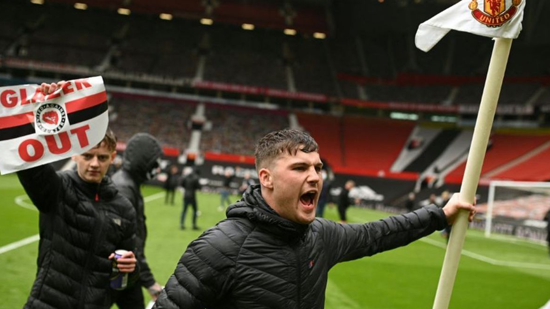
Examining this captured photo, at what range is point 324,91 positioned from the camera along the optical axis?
4674 cm

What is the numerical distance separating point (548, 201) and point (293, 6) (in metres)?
32.4

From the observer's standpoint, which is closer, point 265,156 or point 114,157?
point 265,156

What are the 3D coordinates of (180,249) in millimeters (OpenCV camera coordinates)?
(-2183, 2185, 11959)

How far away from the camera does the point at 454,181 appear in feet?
107

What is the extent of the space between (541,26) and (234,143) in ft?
87.5

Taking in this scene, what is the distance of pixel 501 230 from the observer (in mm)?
24803

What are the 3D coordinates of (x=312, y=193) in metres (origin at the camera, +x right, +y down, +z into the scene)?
(0.19, 0.19, 2.59)

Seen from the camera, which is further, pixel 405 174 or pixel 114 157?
pixel 405 174

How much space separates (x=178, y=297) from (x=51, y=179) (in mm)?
1579

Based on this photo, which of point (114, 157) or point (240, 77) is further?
point (240, 77)

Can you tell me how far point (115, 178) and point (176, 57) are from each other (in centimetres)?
4323

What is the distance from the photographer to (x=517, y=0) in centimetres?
306

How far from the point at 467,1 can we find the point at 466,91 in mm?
45056

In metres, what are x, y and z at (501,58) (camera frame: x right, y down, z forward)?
(1.28, -0.54, 2.90)

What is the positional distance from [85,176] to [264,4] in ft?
153

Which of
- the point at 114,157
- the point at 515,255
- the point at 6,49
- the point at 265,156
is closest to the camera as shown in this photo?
the point at 265,156

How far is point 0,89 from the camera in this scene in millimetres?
3137

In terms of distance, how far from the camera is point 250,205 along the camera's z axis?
8.70ft

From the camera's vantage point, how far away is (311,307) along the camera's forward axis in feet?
8.69

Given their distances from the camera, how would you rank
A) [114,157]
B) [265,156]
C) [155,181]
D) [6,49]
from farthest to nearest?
1. [6,49]
2. [155,181]
3. [114,157]
4. [265,156]

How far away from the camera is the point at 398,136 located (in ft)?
144

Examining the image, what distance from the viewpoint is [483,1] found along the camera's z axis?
3115 millimetres
